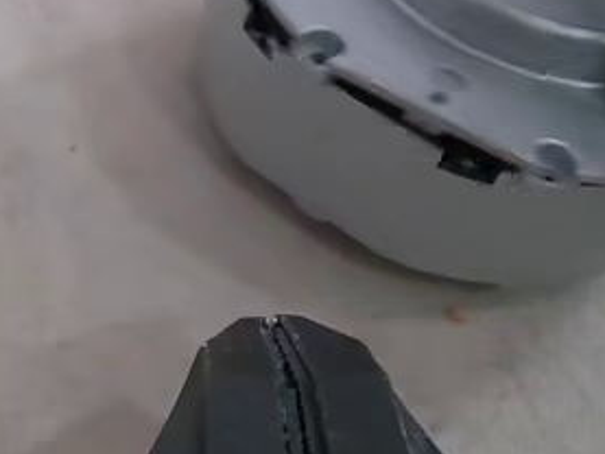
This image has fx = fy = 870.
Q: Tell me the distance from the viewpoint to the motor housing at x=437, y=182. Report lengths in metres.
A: Approximately 0.117 metres.
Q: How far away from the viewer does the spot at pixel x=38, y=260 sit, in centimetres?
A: Depth: 11.8 centimetres.
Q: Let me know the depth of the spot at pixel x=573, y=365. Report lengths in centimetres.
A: The camera is 12.8 centimetres from the spot at pixel x=573, y=365.
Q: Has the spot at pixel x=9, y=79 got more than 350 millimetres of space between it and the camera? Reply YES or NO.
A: NO
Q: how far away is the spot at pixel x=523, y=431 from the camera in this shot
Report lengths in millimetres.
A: 118 millimetres, roughly.
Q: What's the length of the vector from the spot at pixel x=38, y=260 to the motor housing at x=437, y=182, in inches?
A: That's roughly 2.2 inches.
